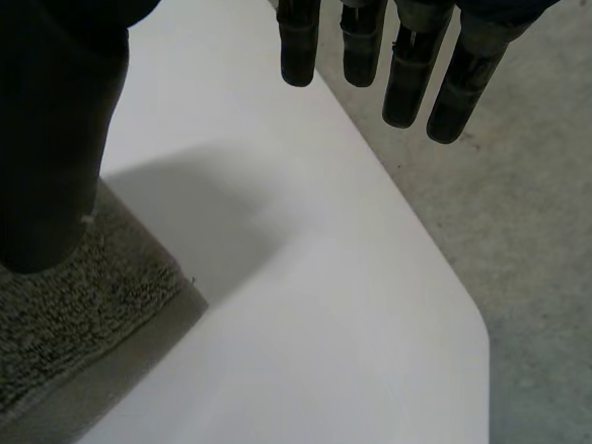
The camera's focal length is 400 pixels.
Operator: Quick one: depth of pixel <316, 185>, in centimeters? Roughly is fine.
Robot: Approximately 38 cm.
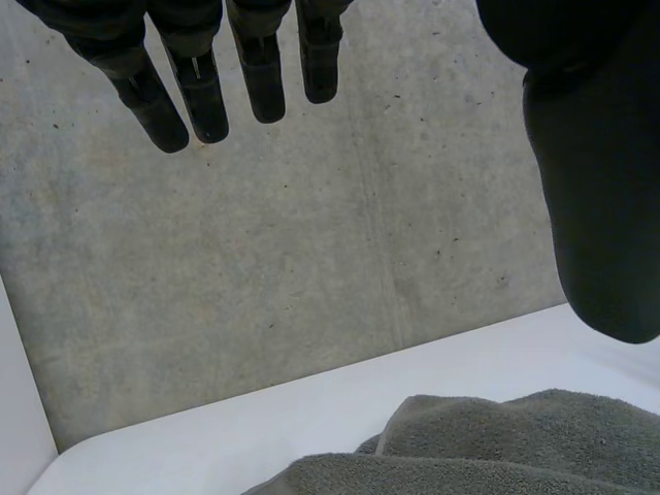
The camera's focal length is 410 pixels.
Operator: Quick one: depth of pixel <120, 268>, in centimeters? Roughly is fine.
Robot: Approximately 61 cm.
